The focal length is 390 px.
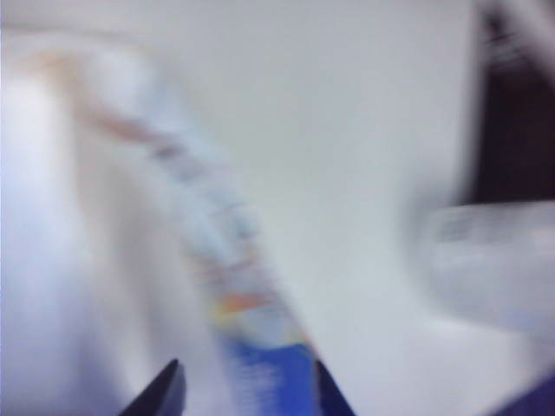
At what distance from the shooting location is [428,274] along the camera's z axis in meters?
0.260

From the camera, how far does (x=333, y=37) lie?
23.8 cm

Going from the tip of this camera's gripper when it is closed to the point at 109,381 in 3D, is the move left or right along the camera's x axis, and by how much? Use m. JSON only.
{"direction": "left", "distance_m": 0.057}

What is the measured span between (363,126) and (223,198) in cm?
11.1

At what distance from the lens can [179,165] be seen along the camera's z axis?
17.5 centimetres

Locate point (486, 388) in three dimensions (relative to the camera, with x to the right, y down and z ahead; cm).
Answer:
(15.8, 14.1, 31.0)

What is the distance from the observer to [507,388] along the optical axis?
331 mm

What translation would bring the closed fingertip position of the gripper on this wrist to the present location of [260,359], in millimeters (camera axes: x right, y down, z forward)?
(-3, 35, 96)

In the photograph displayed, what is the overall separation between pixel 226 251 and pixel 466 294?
0.154 metres

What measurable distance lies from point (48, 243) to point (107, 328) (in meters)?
0.038

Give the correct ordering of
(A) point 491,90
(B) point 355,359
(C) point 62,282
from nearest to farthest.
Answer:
(C) point 62,282 < (B) point 355,359 < (A) point 491,90

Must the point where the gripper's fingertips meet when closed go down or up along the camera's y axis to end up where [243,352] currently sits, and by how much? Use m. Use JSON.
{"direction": "down", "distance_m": 0.030}

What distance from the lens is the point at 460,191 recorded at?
0.308m

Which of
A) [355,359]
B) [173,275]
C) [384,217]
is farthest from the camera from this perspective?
[384,217]

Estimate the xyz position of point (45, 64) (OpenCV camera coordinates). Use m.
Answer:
(-0.088, -0.053, 0.146)

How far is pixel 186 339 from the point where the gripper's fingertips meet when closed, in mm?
84

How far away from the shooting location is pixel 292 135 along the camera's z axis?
0.214 metres

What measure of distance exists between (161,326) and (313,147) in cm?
12.2

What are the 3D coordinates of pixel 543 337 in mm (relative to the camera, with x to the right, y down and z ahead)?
(148, 74, 226)

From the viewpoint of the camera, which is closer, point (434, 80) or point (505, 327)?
point (505, 327)

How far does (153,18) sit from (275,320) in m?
0.151

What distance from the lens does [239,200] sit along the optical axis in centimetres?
19.2

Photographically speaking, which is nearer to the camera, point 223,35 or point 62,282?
point 62,282

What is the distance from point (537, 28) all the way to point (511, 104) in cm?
13.1

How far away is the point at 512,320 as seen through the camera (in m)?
0.229

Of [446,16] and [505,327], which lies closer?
[505,327]

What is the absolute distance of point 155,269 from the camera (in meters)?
0.164
